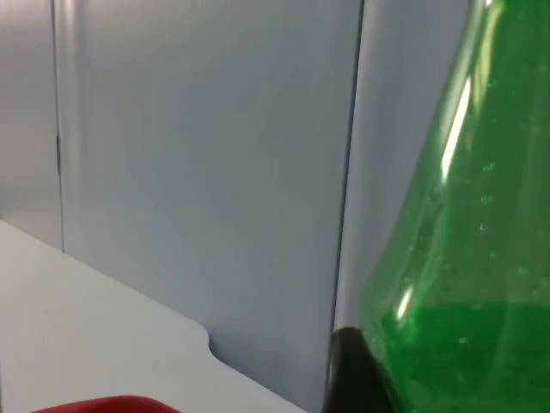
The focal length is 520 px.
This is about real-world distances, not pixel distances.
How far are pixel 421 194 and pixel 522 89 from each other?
7.4 cm

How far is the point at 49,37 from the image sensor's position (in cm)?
57.1

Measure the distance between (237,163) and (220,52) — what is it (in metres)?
0.084

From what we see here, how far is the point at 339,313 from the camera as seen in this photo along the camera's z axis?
355mm

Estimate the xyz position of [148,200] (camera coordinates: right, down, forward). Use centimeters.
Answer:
(-11.9, -2.0, 49.7)

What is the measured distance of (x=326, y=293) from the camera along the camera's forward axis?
360 mm

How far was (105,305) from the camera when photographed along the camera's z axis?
52.7 centimetres

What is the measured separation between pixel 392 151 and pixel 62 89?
411 millimetres

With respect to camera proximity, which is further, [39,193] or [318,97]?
[39,193]

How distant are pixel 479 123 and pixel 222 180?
0.215 m

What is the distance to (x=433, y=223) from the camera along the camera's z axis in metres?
0.283

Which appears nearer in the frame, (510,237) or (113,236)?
(510,237)

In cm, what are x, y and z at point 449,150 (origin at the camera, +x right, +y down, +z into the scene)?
(9.1, -3.7, 27.4)

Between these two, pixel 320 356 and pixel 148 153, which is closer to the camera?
pixel 320 356

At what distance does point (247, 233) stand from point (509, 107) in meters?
0.215

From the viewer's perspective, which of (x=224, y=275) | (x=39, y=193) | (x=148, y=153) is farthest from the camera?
(x=39, y=193)

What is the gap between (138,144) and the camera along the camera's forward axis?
49.2 centimetres

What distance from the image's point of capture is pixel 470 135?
0.861 ft

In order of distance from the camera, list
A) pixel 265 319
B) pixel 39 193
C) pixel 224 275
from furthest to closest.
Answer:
1. pixel 39 193
2. pixel 224 275
3. pixel 265 319

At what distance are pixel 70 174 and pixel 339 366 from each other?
0.558 meters

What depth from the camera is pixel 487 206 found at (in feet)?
0.858

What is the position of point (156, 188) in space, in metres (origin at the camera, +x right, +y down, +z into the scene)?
(-0.108, -0.030, 0.485)

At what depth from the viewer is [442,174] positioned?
0.913 feet
